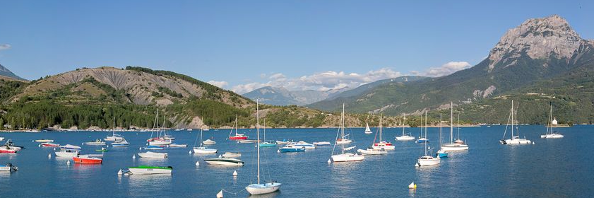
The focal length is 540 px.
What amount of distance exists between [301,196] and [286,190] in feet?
16.7

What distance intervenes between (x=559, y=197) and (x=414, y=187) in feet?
58.3

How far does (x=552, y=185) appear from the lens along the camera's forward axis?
76862 mm

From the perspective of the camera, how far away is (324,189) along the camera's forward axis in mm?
73101

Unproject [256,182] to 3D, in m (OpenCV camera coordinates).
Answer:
(-6.05, 12.39, 79.09)

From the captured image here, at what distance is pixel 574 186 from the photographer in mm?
75696

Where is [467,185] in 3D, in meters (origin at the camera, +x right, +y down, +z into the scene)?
(24.59, 12.50, 77.39)

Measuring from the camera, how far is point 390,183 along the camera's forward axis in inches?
3122

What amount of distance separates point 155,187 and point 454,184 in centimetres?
4292

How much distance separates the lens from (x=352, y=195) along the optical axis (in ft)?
226

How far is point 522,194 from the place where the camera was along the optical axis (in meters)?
69.7

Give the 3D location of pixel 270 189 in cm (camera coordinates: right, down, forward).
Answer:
(-342, 1150, 6824)

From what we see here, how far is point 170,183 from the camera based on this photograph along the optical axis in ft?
260

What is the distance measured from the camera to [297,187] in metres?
75.4

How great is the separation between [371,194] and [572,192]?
86.2 feet

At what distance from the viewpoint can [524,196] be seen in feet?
223

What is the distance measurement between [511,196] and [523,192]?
3731mm

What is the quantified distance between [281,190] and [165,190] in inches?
618
